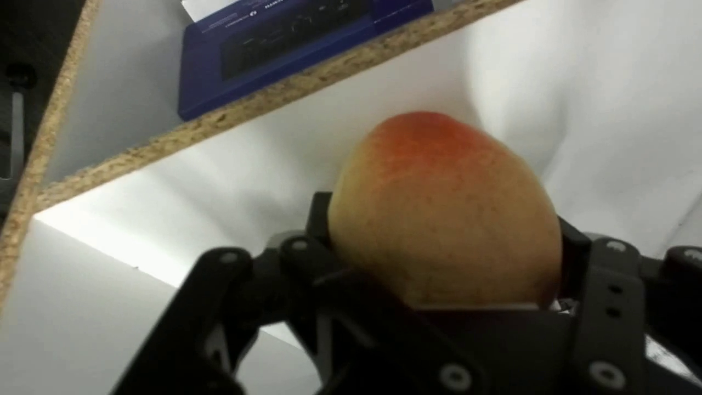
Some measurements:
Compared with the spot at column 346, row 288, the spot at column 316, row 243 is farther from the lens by 0.03 m.
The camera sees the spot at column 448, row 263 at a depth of 0.11 m.
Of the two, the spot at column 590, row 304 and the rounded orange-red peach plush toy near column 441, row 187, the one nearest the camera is the spot at column 590, row 304.
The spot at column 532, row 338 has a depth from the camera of 0.09 m.
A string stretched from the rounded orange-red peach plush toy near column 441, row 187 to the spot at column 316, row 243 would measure 0.04 m.
